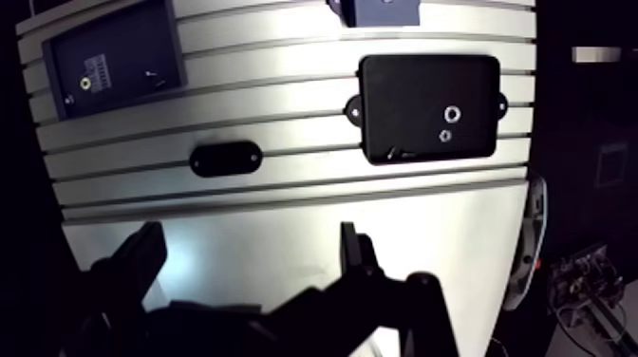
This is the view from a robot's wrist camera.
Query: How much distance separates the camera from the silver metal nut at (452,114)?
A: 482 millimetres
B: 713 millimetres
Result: A
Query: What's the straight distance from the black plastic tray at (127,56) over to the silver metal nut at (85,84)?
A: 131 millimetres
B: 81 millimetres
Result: B
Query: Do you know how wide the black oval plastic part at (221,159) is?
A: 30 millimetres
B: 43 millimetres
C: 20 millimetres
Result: B
